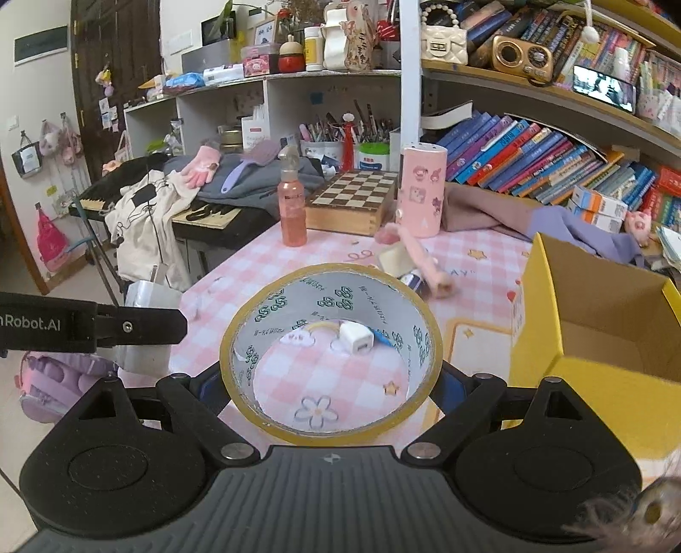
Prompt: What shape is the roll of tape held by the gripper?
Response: A round ring

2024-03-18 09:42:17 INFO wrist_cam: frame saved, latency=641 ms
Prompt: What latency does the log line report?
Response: 641 ms

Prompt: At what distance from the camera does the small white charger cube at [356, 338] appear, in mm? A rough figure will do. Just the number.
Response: 334

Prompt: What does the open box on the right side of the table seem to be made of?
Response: It seems to be made of cardboard.

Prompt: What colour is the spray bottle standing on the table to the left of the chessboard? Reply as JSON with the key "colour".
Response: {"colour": "pink"}

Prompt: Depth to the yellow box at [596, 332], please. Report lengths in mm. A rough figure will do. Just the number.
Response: 340

